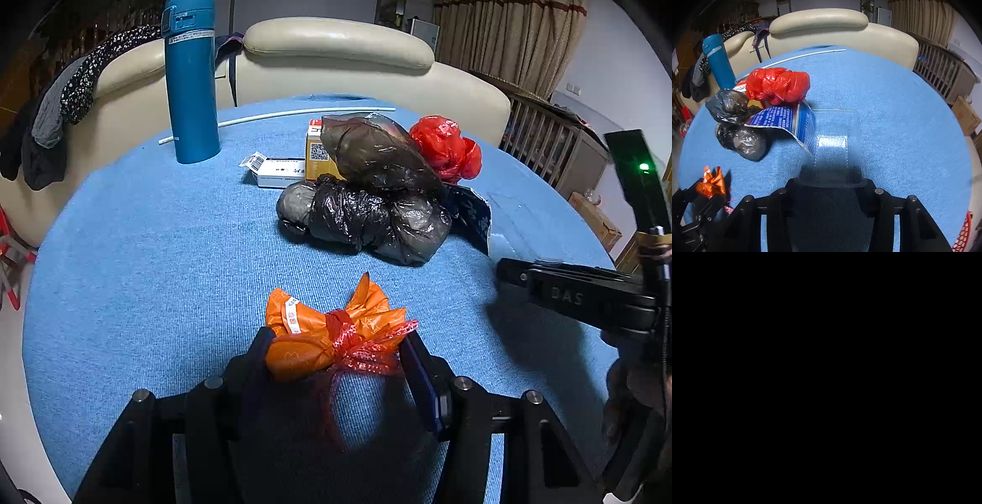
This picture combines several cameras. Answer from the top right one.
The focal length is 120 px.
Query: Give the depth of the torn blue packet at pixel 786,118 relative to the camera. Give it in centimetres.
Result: Around 12.1 cm.
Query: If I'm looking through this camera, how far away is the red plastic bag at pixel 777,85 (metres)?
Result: 0.108 m from the camera.
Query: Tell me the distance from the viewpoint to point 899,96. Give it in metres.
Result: 0.219 m or so.
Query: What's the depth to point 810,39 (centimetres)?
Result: That's 46.5 cm.
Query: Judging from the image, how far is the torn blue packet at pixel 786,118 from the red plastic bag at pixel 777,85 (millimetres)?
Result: About 37 mm, straight-line.
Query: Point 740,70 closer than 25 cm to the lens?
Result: nope
